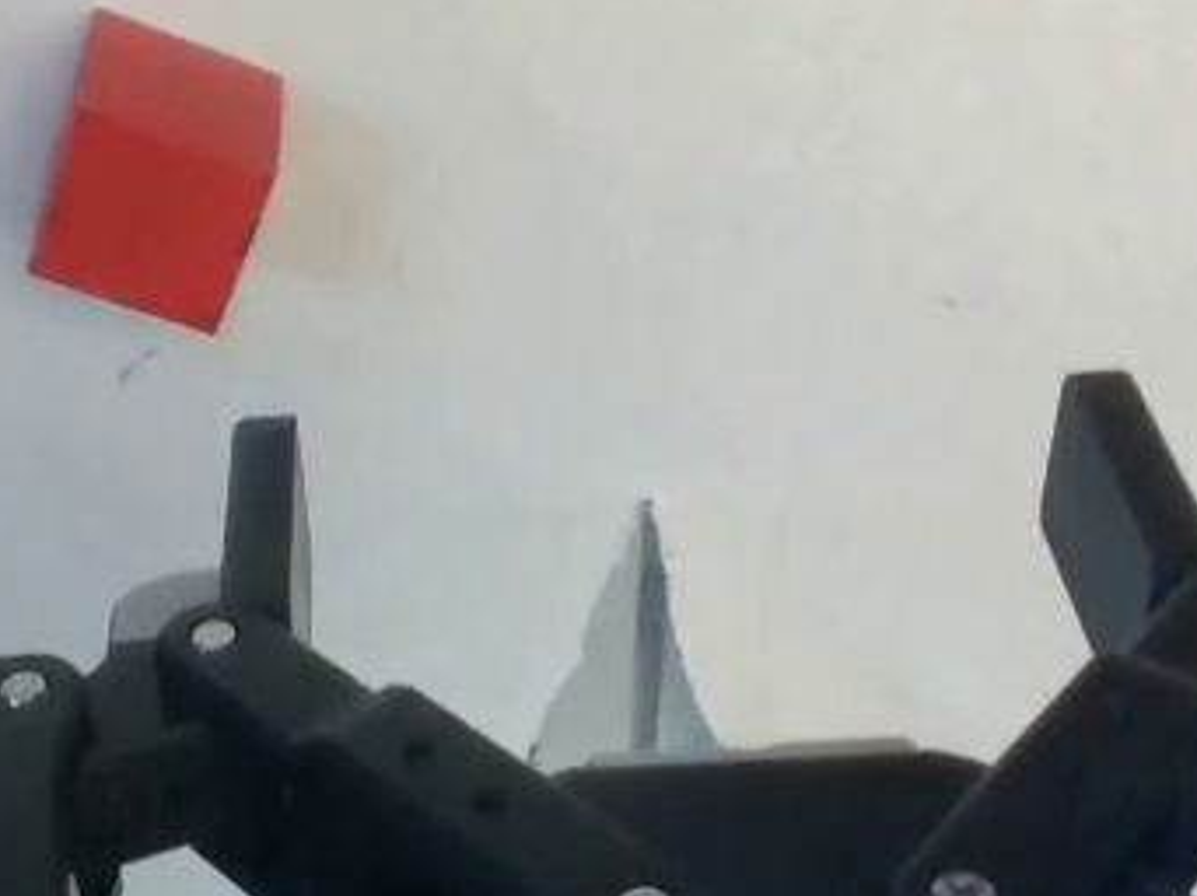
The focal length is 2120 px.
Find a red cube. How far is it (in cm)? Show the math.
Pixel: (166, 176)
Edges: (118, 304), (200, 47)
Size in the image = √((200 − 118)² + (304 − 47)²) = 270 px
Actual size ≈ 6.6 cm
Distance = focal length × actual size ÷ size in the image = 2120 × 6.6 ÷ 270 = 51.8 cm
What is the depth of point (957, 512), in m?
0.64
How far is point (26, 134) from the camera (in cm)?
55.3
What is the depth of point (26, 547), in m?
0.64
